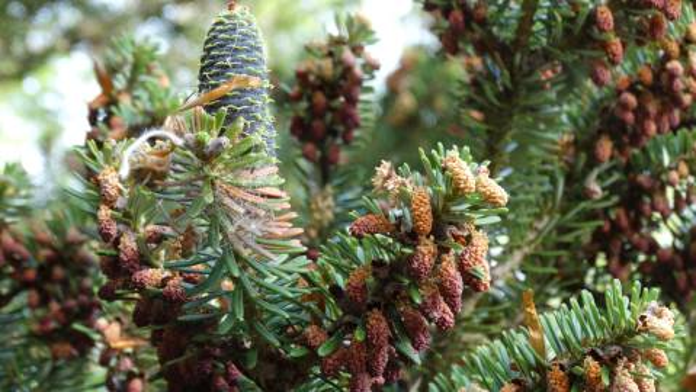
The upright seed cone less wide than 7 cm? yes
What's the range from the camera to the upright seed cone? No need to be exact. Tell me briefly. The upright seed cone sits 60 cm from the camera.
